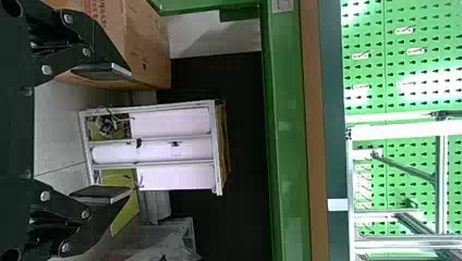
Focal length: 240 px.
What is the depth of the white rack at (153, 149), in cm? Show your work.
True size ~ 33.0 cm
Edges: (151, 105), (158, 189)
Apparent size = sqrt((158 - 151)**2 + (189 - 105)**2) = 84 px
Depth = focal length * true size / apparent size = 240 * 33.0 / 84 = 94.3 cm
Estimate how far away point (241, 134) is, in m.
1.265
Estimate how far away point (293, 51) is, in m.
0.456
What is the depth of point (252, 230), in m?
1.305
